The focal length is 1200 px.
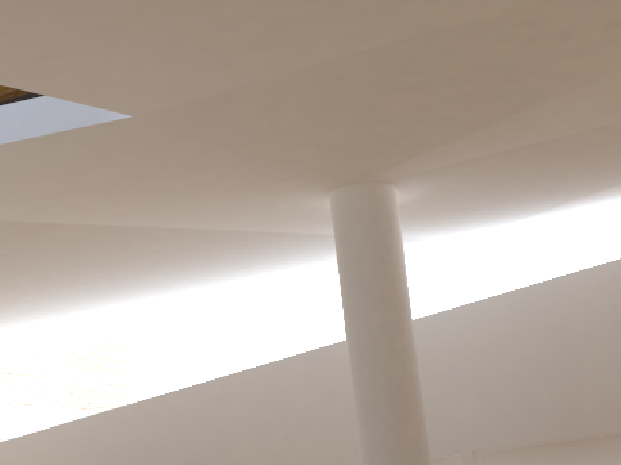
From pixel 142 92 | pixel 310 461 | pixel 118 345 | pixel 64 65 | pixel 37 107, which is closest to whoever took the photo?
pixel 64 65

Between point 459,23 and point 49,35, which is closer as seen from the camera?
point 49,35

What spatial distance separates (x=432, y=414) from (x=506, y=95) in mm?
3534

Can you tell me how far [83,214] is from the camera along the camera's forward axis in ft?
26.1

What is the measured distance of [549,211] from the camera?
8616 millimetres

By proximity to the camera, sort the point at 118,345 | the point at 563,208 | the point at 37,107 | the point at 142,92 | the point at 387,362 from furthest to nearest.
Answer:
the point at 118,345 → the point at 563,208 → the point at 387,362 → the point at 37,107 → the point at 142,92

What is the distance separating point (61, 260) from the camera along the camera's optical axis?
894 cm

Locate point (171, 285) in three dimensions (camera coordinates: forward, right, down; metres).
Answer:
(9.79, -1.14, 0.44)

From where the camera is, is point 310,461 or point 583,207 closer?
point 583,207

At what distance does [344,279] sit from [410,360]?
2.15 ft

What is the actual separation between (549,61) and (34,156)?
2843 millimetres

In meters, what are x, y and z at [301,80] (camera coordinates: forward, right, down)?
(5.83, -0.05, -0.72)

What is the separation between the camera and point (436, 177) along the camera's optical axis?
299 inches

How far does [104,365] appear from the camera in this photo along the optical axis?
1079 centimetres

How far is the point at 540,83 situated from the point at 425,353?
11.6ft

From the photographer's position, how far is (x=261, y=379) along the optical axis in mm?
9832

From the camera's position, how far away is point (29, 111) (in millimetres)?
6442

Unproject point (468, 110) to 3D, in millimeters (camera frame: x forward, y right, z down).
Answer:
(6381, 822, -633)

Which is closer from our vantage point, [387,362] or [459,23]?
[459,23]

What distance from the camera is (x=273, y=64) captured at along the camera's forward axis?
18.4 feet

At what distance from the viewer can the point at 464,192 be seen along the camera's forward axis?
7.96 m

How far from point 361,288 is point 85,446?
4.25 metres

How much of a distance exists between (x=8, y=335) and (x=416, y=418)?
5061 millimetres
